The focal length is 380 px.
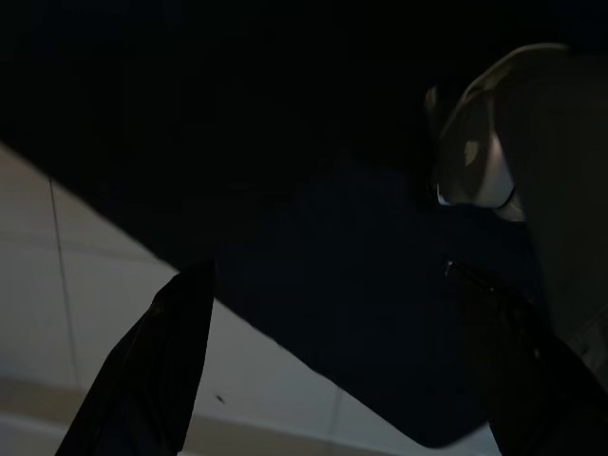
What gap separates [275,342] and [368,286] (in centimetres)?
17.4

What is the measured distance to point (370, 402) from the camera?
0.623 metres

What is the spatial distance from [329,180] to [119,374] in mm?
396

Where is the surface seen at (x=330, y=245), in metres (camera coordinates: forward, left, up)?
(0.480, -0.031, -0.022)

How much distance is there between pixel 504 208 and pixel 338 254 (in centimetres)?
24.9

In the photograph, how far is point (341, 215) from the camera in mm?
464

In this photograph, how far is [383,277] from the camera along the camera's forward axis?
489mm

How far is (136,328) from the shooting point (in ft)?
0.247

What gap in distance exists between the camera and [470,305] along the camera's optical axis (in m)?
0.092

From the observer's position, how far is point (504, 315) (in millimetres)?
79

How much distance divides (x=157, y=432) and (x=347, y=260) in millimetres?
424

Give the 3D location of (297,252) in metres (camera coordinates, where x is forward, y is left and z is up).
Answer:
(0.487, 0.009, -0.030)

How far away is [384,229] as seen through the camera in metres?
0.464

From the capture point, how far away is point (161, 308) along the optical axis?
0.266 feet

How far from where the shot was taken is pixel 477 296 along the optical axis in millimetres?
89

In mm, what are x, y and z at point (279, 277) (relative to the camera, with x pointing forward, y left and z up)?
(505, 34, -66)
